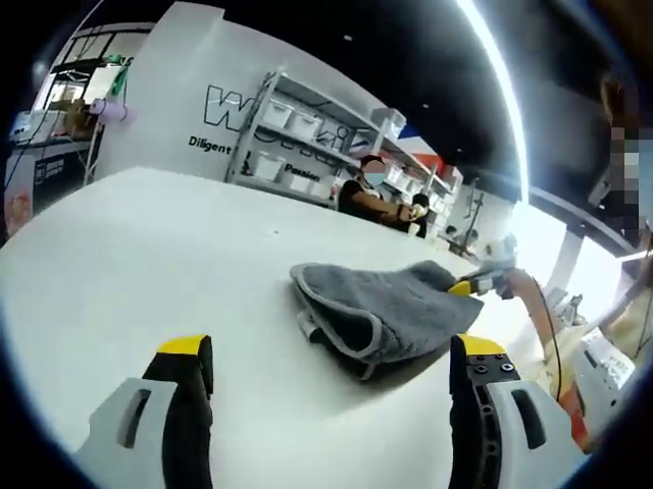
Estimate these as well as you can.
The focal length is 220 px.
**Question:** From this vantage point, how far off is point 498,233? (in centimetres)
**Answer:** Approximately 447.6 cm.

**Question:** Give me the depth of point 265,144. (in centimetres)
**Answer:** The depth is 239.4 cm.

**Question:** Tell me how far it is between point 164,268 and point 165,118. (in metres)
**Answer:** Approximately 2.510 m.

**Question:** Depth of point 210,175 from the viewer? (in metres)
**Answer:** I'd say 2.171 m.

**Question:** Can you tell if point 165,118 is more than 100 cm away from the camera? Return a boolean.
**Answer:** True

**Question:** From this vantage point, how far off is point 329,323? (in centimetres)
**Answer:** Close to 17.7 cm.

